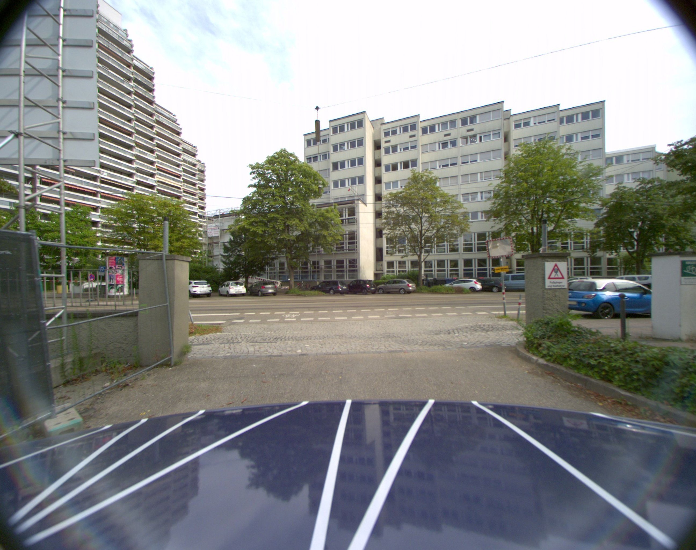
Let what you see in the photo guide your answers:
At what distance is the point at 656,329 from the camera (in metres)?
5.42

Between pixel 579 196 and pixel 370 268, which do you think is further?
pixel 370 268

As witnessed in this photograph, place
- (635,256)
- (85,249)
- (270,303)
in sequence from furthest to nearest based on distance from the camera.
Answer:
(85,249) → (635,256) → (270,303)

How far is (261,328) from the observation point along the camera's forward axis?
9250 millimetres

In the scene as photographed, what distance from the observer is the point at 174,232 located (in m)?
24.0

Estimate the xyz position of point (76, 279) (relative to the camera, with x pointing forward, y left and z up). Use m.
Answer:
(4.19, 4.67, -0.03)

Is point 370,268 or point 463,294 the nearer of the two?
point 463,294

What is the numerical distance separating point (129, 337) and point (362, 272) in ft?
95.1

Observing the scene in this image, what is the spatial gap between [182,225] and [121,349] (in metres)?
24.1

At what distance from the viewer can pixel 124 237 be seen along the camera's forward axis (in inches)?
884

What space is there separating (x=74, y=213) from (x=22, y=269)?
49.9m

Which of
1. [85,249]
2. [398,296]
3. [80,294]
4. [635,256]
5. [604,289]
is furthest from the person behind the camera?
[85,249]

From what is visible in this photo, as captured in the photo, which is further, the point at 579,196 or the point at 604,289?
the point at 579,196

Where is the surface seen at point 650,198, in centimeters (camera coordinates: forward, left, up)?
(2669, -3286, 859)

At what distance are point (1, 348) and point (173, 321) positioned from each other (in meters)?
2.13

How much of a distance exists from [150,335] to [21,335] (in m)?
1.90

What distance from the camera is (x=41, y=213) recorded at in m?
32.9

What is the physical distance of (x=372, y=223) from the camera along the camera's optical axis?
123 feet

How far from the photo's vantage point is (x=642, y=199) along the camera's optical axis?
1050 inches

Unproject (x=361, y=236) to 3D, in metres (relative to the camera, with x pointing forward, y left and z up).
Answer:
(32.43, -1.64, 5.47)

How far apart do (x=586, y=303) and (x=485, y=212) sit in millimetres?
23392

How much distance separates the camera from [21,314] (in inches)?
91.2

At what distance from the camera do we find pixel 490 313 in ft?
37.8
